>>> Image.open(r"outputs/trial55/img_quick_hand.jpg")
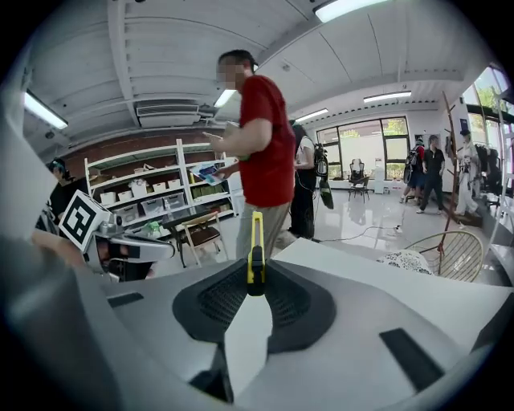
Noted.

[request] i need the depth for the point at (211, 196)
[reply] 2.77 m
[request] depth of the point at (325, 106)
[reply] 3.01 m
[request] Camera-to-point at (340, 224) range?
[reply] 1.95 m
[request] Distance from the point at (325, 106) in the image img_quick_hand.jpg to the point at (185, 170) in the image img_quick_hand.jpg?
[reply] 4.43 m
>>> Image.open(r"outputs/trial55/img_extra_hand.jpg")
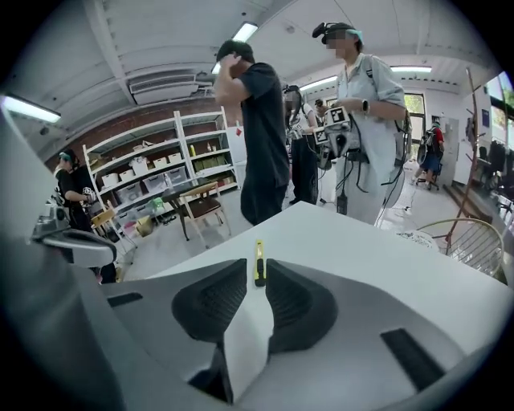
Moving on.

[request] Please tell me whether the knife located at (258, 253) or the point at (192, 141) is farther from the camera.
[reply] The point at (192, 141)
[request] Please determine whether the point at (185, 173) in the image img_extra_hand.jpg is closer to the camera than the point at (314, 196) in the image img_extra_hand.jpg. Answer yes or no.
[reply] No
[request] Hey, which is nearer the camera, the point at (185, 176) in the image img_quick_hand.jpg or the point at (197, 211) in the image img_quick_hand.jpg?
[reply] The point at (197, 211) in the image img_quick_hand.jpg
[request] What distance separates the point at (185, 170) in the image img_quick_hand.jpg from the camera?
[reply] 2.26 m
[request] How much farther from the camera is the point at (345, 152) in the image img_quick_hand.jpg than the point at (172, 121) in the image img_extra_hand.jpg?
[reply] 2.11 m
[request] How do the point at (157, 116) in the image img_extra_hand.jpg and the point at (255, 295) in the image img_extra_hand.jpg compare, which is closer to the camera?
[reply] The point at (255, 295) in the image img_extra_hand.jpg
